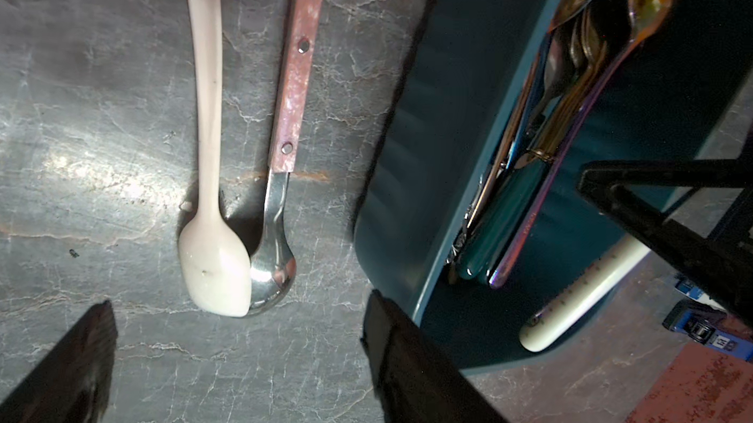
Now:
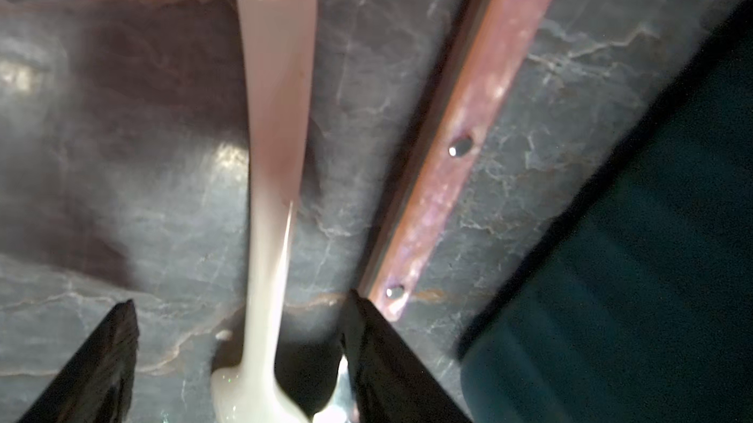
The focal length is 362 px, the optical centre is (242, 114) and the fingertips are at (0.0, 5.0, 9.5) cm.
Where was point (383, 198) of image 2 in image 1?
[275, 93]
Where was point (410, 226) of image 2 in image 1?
[286, 98]
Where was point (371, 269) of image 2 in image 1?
[274, 145]
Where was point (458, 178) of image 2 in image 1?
[307, 66]
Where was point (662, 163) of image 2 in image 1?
[419, 62]
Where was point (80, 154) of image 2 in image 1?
[100, 54]
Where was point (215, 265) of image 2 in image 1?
[177, 141]
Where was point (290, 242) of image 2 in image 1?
[222, 119]
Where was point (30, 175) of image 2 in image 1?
[71, 68]
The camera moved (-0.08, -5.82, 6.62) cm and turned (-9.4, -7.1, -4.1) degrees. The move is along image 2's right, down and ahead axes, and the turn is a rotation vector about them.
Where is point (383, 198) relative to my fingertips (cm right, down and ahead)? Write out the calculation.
Match in image 1: (275, 93)
Lens distortion: small
Without the rotation = (275, 93) rotated by (9.4, 7.1, 4.1) degrees = (326, 35)
Shift in y = 35 − 198 = -163 px
Pixels from centre = 35 − 114 = -79 px
Depth = (focal length × move down − pixels from centre × move ahead) ÷ shift = (362 × (-5.82) − (-79) × 6.62) ÷ (-163) = (-2106.84 − (-522.98)) ÷ (-163) = -1583.86 ÷ (-163) = 9.7 cm
Right of the camera ≈ 3.8 cm
Down from the camera ≈ 2.1 cm
Offset = (right, down, depth) − fingertips = (3.8, 2.1, 9.7) − (0.0, 5.0, 9.5) = (3.8, -2.9, 0.2) cm
Is that point where the fingertips would close? no
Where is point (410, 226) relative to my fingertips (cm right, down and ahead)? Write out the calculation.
Match in image 1: (286, 98)
Lens distortion: small
Without the rotation = (286, 98) rotated by (9.4, 7.1, 4.1) degrees = (337, 41)
Shift in y = 41 − 226 = -185 px
Pixels from centre = 41 − 114 = -73 px
Depth = (focal length × move down − pixels from centre × move ahead) ÷ shift = (362 × (-5.82) − (-73) × 6.62) ÷ (-185) = (-2106.84 − (-483.26)) ÷ (-185) = -1623.58 ÷ (-185) = 8.8 cm
Right of the camera = (x − centre x) × depth ÷ focal length = (410 − 242) × 8.8 ÷ 362 = 4.1 cm
Down from the camera = (y − centre y) × depth ÷ focal length = (226 − 114) × 8.8 ÷ 362 = 2.7 cm
Offset = (right, down, depth) − fingertips = (4.1, 2.7, 8.8) − (0.0, 5.0, 9.5) = (4.1, -2.3, -0.7) cm
Is that point where the fingertips would close? no
